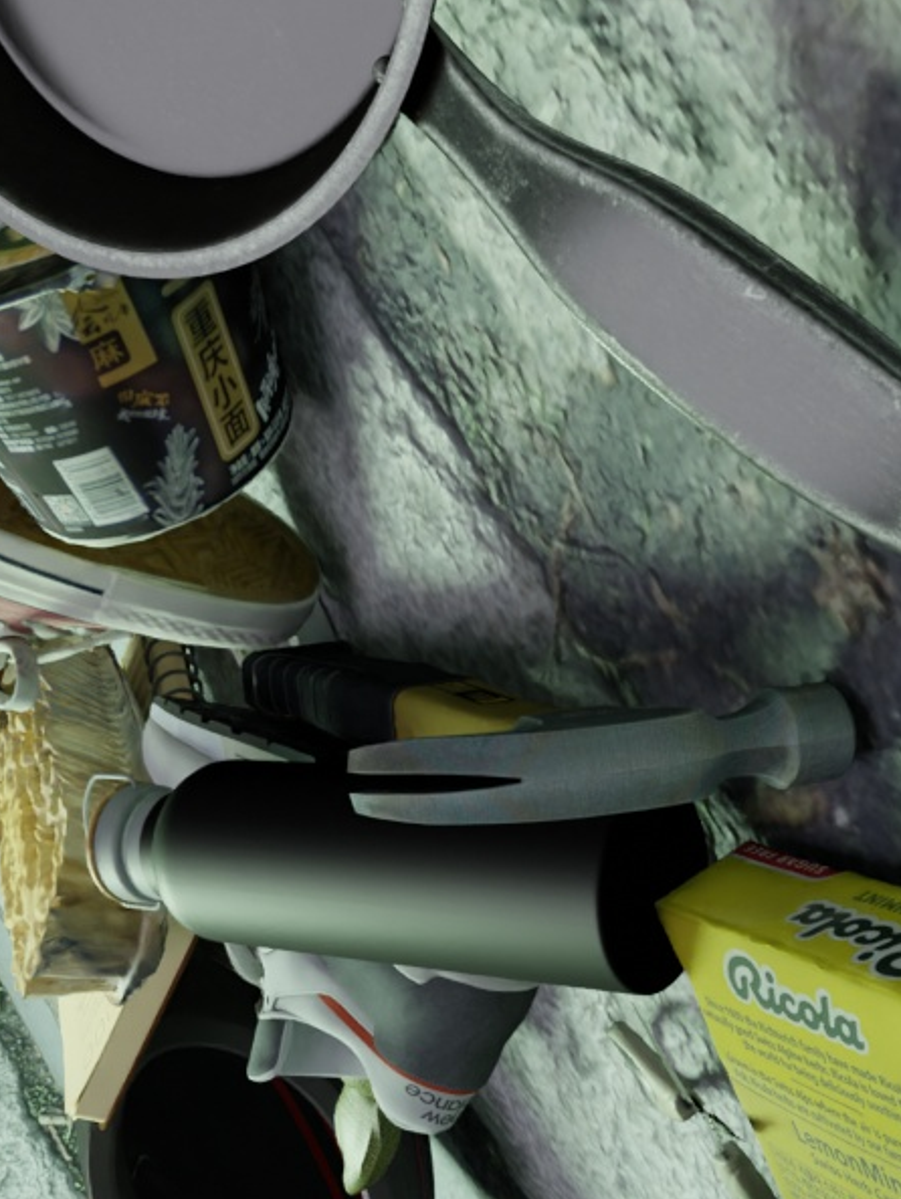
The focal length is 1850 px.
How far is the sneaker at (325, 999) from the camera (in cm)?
69.1
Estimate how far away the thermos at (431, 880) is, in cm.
58.5
